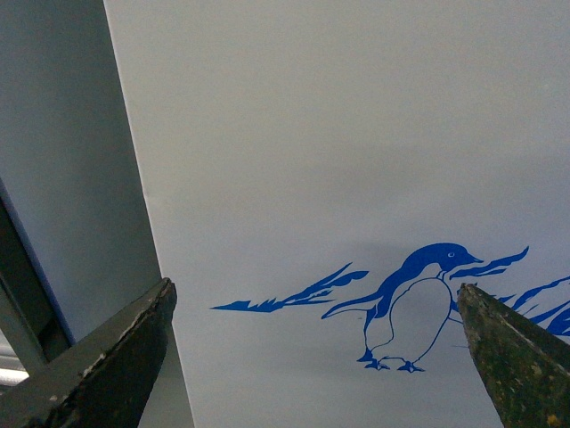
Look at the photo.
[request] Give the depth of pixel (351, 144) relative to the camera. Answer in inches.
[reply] around 7.3 inches
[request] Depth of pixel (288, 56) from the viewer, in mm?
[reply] around 167 millimeters
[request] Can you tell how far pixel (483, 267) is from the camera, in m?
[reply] around 0.217 meters
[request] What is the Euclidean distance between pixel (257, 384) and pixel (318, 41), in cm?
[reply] around 26.2 centimeters
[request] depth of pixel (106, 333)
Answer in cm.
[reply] around 7.4 centimeters
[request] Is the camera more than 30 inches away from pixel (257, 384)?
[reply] no
